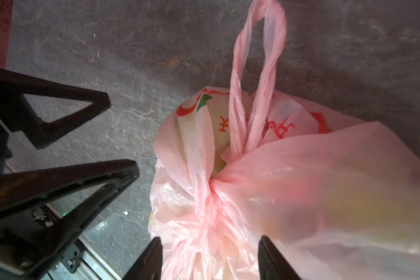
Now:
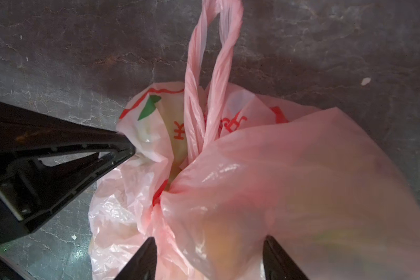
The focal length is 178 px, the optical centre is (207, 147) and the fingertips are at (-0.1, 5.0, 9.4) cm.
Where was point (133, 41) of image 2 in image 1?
[196, 47]
